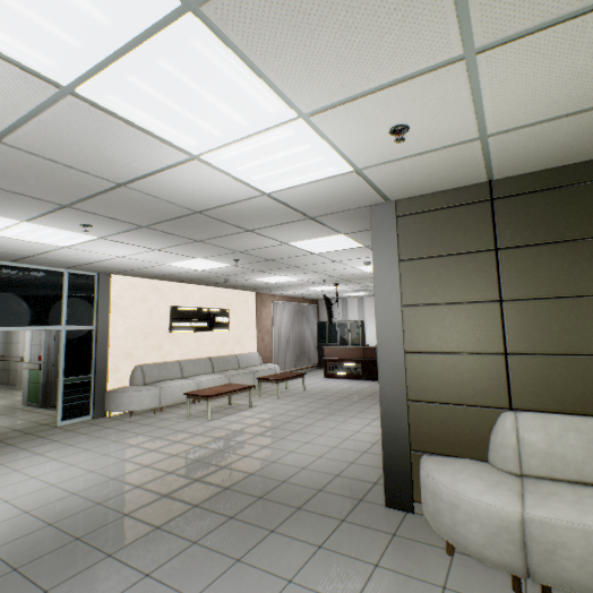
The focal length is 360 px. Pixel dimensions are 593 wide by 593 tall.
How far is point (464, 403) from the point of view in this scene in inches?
143

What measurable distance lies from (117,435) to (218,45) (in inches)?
273

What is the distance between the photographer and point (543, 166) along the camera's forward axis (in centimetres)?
332

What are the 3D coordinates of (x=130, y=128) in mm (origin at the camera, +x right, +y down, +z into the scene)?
(-1152, -1165, 2444)

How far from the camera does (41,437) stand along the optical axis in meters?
6.63

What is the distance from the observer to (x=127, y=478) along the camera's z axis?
4726 millimetres

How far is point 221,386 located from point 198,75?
7.84 m

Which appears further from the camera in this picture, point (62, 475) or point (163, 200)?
point (62, 475)

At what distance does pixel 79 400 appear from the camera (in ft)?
25.7

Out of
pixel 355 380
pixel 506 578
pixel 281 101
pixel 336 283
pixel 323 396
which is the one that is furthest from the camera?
pixel 355 380

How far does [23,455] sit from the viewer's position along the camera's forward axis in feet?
18.5

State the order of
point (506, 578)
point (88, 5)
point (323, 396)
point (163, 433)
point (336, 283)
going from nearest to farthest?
1. point (88, 5)
2. point (506, 578)
3. point (163, 433)
4. point (323, 396)
5. point (336, 283)

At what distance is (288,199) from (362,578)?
11.3 ft

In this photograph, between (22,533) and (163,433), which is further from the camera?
(163,433)

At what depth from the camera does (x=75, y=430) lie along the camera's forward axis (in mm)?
7058

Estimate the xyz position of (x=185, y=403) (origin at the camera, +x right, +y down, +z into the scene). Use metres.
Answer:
(-2.97, 2.82, 9.56)

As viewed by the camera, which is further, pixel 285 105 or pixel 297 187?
pixel 297 187

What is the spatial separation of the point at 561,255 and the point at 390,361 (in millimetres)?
1847

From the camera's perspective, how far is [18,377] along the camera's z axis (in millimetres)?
12403

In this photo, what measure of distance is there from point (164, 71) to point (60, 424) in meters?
7.94

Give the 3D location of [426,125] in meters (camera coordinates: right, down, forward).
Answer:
(0.91, -1.21, 2.55)

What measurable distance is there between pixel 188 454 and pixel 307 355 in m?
11.0

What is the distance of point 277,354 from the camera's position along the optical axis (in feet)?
47.0
